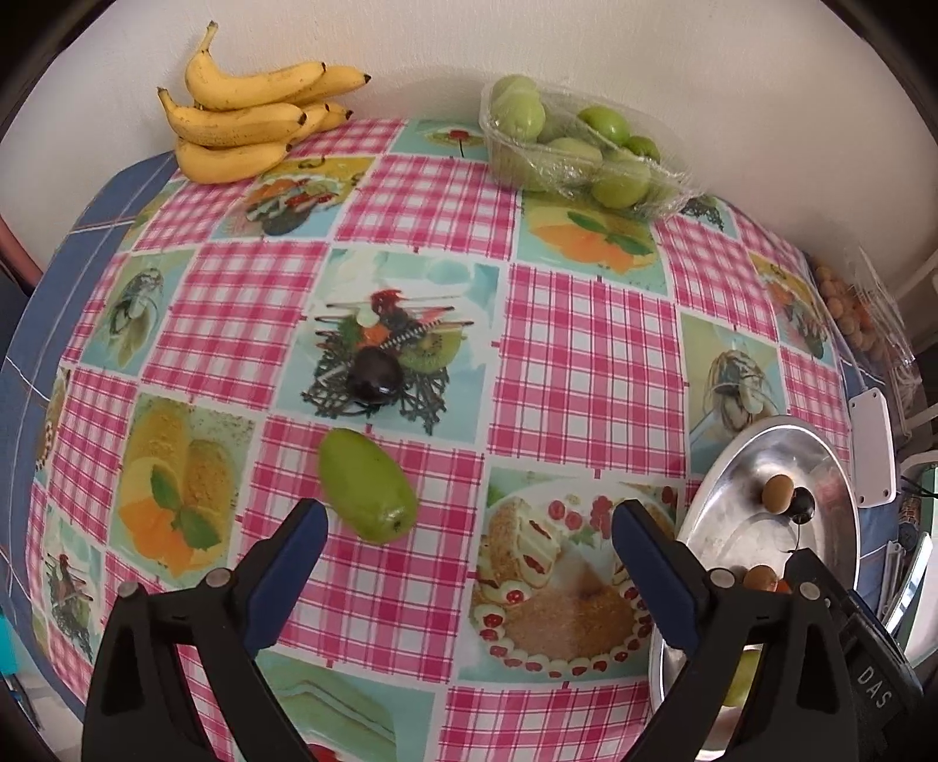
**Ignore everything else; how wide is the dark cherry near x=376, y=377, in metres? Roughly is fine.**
0.03 m.

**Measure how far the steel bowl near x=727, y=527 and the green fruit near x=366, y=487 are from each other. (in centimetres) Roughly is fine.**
21 cm.

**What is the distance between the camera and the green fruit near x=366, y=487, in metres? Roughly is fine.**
0.14 m.

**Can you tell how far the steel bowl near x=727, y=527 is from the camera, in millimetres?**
174 mm.

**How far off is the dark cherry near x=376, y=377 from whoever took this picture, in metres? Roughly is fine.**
0.17 m.

